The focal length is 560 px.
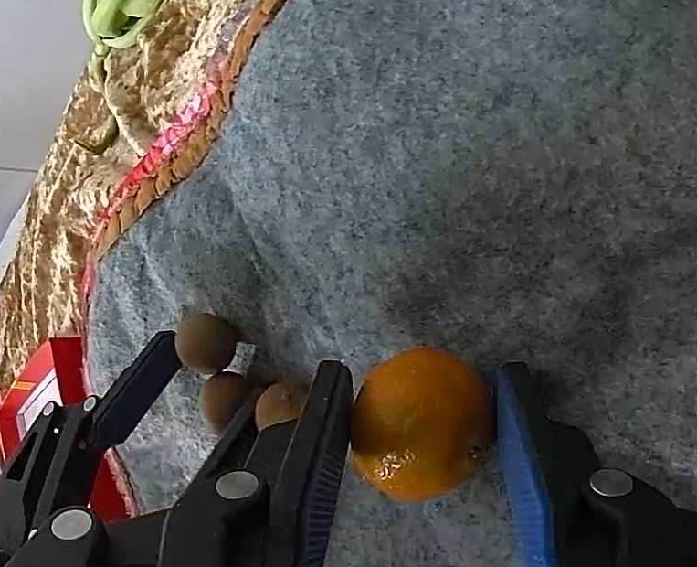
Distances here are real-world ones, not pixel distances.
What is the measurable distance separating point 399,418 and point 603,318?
4.6cm

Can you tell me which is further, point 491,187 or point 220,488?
point 491,187

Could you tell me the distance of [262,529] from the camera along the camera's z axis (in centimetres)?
7.5

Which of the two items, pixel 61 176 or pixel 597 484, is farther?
pixel 61 176

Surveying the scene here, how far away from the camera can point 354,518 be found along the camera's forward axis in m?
0.167

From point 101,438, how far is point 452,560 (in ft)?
0.467

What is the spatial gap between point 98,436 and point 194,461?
2.17 inches

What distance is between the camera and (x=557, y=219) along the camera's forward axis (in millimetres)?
109

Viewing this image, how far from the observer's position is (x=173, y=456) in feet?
0.847

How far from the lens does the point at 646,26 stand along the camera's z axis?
8.6 centimetres

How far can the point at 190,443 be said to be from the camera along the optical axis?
0.242 m

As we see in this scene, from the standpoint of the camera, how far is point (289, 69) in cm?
14.5

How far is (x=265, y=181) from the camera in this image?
158 mm

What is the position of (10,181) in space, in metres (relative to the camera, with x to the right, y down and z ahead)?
(-0.295, -0.079, 0.416)

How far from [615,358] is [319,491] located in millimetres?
65

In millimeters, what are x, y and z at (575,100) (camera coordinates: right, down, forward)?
(44, -36, 100)

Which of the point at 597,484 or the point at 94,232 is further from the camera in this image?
the point at 94,232

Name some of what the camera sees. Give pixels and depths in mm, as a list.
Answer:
- small orange citrus fruit [420,423]: 102 mm
